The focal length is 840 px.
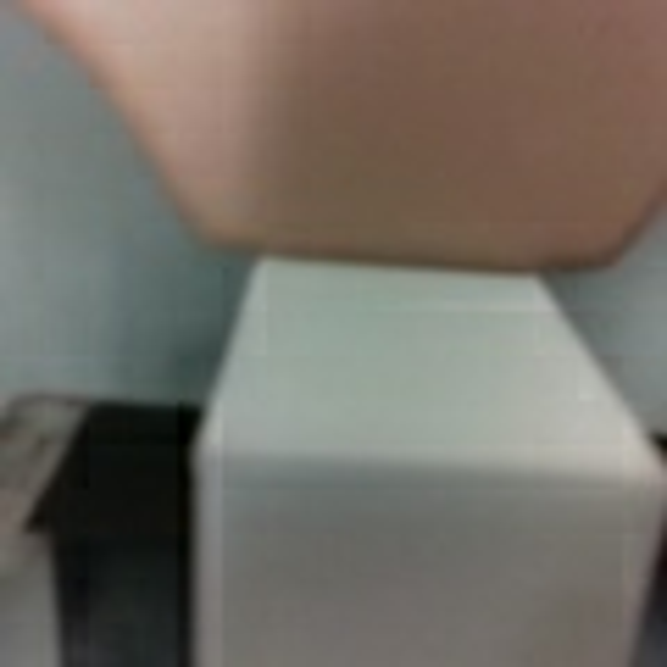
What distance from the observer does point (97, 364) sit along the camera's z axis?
3.35 inches

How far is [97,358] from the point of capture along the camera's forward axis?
0.085 meters

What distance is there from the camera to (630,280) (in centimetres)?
8.4

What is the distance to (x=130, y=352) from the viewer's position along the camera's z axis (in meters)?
0.085

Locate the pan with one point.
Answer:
(375,125)

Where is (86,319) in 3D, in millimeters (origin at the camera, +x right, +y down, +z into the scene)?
(-27, -4, 84)

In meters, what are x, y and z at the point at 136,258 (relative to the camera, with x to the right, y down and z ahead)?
(-0.022, -0.010, 0.084)

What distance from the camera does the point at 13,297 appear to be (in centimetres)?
8.4

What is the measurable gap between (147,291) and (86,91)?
0.064 ft

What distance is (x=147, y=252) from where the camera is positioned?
3.29 inches

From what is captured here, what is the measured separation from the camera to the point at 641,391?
86 millimetres

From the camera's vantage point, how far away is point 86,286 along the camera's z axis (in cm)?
8.4
